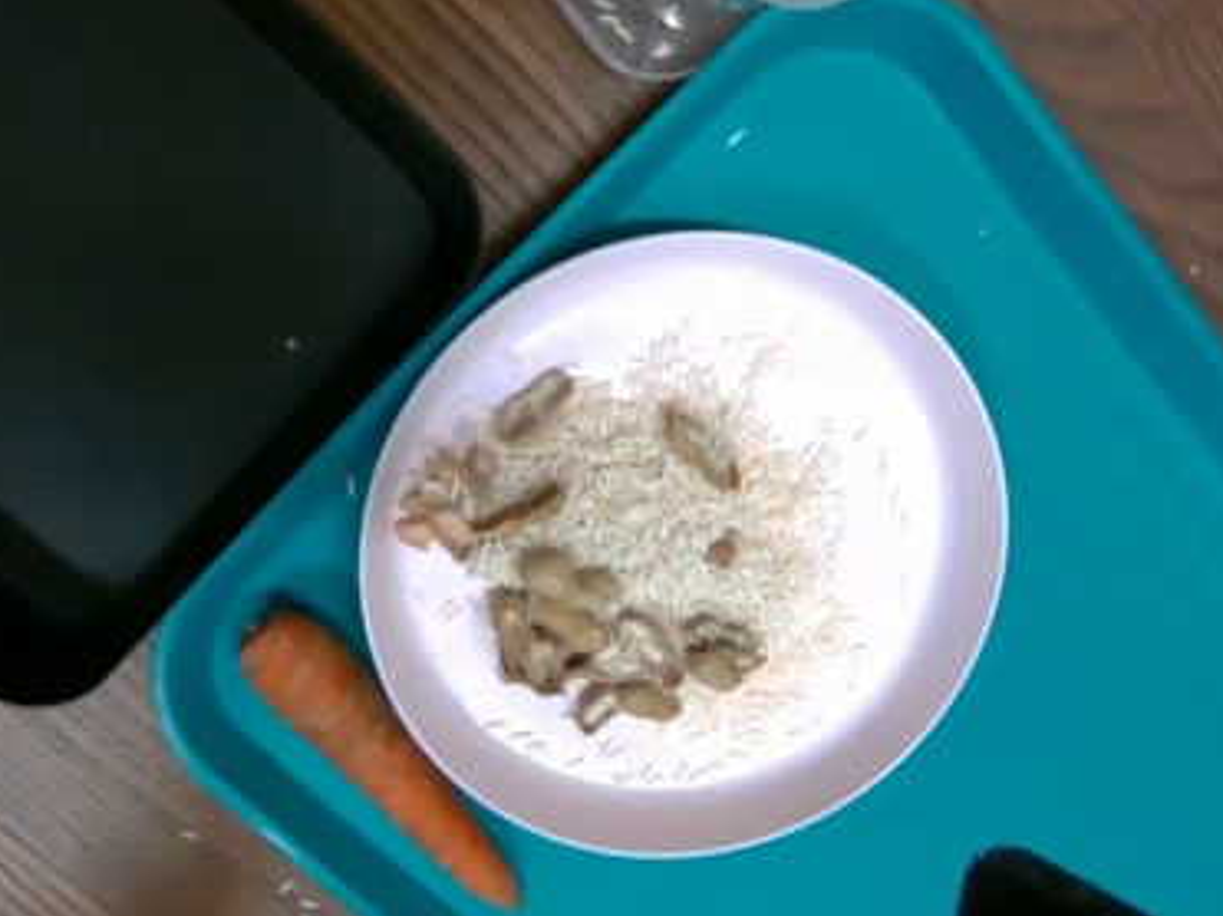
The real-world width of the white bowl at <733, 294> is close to 19 cm.
